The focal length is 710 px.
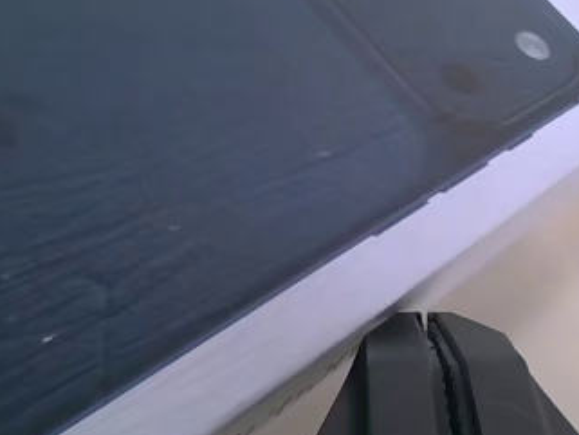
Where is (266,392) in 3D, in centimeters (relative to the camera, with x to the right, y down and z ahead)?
(-0.3, 2.0, 7.9)

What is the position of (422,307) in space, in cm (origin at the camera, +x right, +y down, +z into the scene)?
(2.0, 1.3, 10.3)

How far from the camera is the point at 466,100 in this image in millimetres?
112

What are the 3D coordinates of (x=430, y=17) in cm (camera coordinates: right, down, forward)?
(2.4, -3.3, 12.1)

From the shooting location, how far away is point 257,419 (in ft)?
0.286

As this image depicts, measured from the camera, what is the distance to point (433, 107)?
0.109 metres

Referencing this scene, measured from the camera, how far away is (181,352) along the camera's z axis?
80 mm

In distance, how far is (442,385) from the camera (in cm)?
8.1

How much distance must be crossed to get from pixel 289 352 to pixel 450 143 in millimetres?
43

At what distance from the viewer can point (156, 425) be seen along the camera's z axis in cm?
7.5

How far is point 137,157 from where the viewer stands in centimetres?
9.3

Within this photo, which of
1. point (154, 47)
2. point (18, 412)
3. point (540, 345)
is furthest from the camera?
point (540, 345)

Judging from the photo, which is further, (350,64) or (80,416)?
(350,64)

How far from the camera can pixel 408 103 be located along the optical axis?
0.356 ft

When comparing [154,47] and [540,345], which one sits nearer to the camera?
[154,47]

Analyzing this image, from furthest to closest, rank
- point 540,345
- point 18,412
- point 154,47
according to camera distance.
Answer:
point 540,345 → point 154,47 → point 18,412

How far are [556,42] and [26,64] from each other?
0.283ft

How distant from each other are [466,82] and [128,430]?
74 mm

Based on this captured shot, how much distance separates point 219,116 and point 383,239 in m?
0.028

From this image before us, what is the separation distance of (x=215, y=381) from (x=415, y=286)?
2.9 centimetres

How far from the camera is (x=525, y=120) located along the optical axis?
113mm

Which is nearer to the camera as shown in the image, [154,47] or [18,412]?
[18,412]
